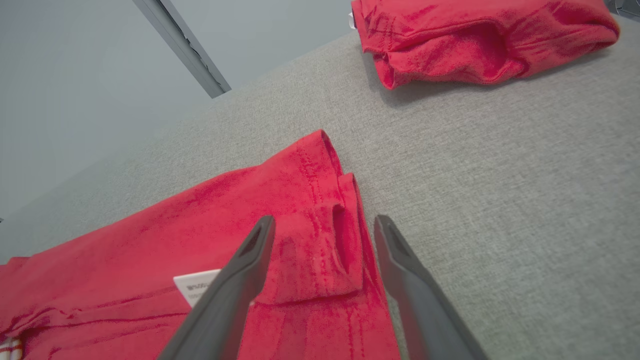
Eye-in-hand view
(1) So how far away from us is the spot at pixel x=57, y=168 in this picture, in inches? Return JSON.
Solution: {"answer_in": 28.7}
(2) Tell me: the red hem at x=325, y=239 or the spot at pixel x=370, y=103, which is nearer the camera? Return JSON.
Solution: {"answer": "red hem at x=325, y=239"}
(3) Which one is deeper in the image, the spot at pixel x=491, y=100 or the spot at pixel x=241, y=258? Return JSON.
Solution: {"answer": "spot at pixel x=491, y=100"}
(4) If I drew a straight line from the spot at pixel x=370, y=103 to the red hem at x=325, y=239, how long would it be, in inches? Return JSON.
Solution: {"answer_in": 4.8}
